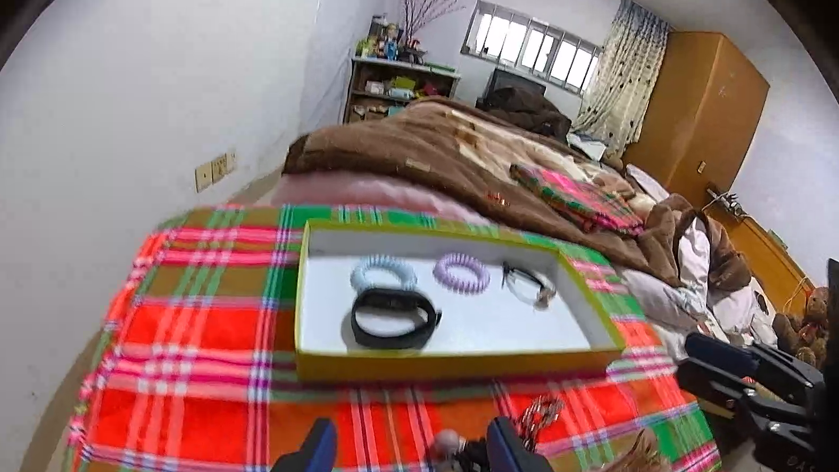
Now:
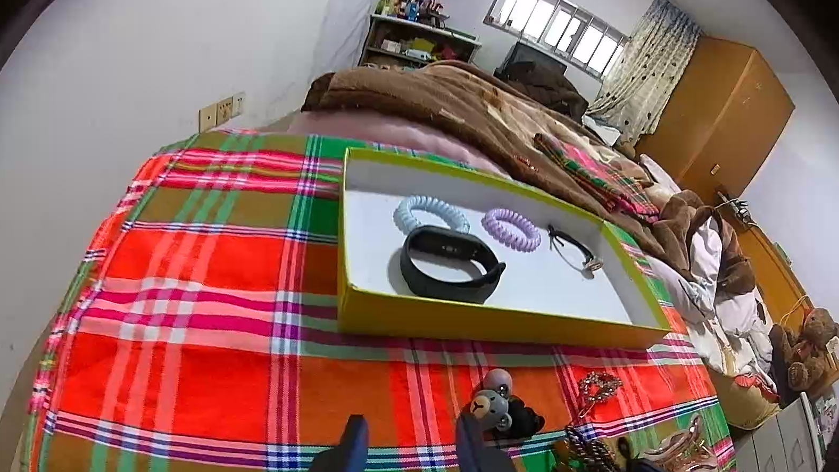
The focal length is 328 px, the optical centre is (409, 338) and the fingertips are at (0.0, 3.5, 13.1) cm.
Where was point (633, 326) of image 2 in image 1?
[581, 351]
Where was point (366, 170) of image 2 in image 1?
[328, 238]
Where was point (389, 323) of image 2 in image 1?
[336, 374]
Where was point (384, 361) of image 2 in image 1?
[334, 402]
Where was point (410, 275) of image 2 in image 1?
[356, 332]
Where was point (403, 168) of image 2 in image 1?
[361, 233]
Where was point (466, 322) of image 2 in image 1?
[402, 368]
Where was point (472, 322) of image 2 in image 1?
[408, 368]
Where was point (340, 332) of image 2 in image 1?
[300, 382]
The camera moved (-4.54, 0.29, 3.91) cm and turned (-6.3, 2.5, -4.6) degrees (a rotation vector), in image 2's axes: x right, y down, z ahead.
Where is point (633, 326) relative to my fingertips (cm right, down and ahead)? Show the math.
In image 1: (581, 351)
Lens distortion: too large to triangulate
Depth by eye ~ 19.7 cm
Right of the camera ~ 16.3 cm
Down from the camera ~ -0.9 cm
Offset = (right, down, depth) - fingertips = (16.3, -0.9, 19.7) - (0.0, 3.5, 13.1) = (16.3, -4.4, 6.6) cm
Between the fingers? no
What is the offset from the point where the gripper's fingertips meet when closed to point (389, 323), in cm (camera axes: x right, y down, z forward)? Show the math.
In image 1: (336, 374)
Lens distortion: small
Corrected for the turn = (336, 374) rotated by (6.3, -2.5, 4.6) degrees = (320, 331)
Disparity in x = 320 - 389 = -69 px
Pixels from centre = 320 - 409 = -89 px
Depth = (focal length * move right - pixels from centre * move ahead) / disparity = (328 * (-4.54) - (-89) * 3.91) / (-69) = (-1489.12 - (-347.99)) / (-69) = -1141.13 / (-69) = 16.5 cm
Right of the camera = (x - centre x) * depth / focal length = (389 - 409) * 16.5 / 328 = -1.0 cm
Down from the camera = (y - centre y) * depth / focal length = (323 - 338) * 16.5 / 328 = -0.8 cm
Offset = (right, down, depth) - fingertips = (-1.0, -0.8, 16.5) - (0.0, 3.5, 13.1) = (-1.0, -4.3, 3.4) cm
Between the fingers? no
